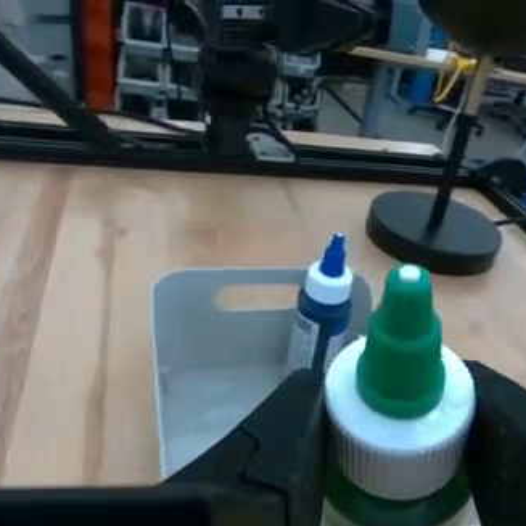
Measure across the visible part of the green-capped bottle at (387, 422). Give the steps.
True span ≈ 2.3 cm
Edges: (331, 420), (468, 426)
Span in pixels = √((468 - 331)² + (426 - 420)²) = 137 px
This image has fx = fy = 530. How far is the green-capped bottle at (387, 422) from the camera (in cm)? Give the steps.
Depth = focal length × true span / span in pixels = 530 × 2.3 / 137 = 8.9 cm
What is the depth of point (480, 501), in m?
0.092
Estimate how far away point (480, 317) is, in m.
0.489
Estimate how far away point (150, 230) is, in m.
0.503
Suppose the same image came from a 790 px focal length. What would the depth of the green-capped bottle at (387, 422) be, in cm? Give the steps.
Depth = focal length × true span / span in pixels = 790 × 2.3 / 137 = 13.3 cm
